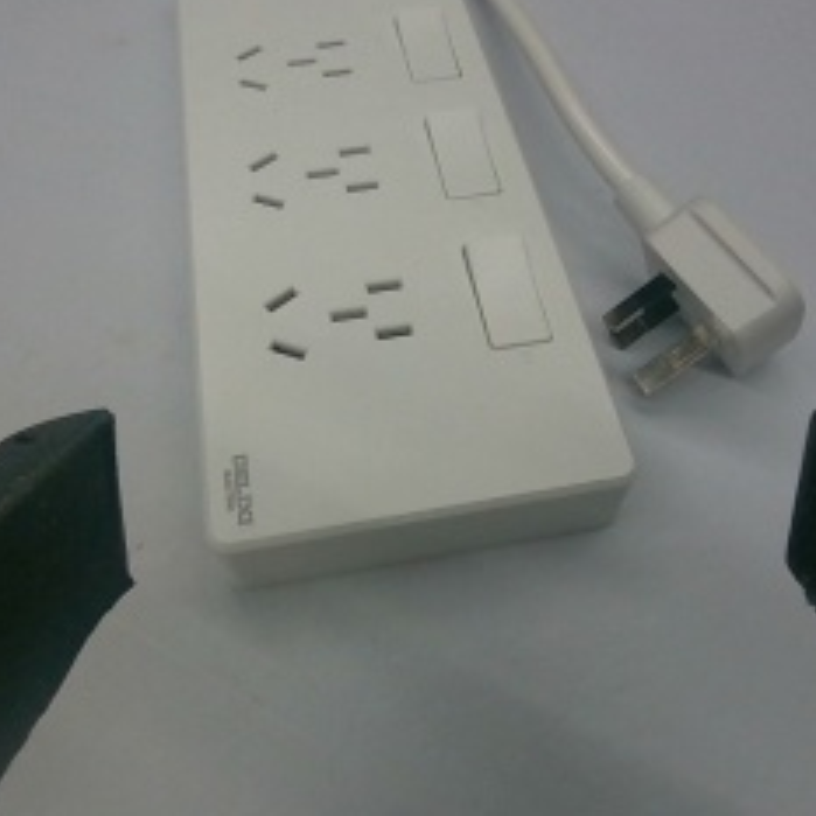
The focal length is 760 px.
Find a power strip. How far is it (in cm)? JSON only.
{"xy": [415, 429], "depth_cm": 15.5}
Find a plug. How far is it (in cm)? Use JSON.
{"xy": [716, 281], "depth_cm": 16.3}
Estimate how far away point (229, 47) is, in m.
0.217
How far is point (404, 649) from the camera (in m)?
0.156
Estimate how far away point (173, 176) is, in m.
0.225
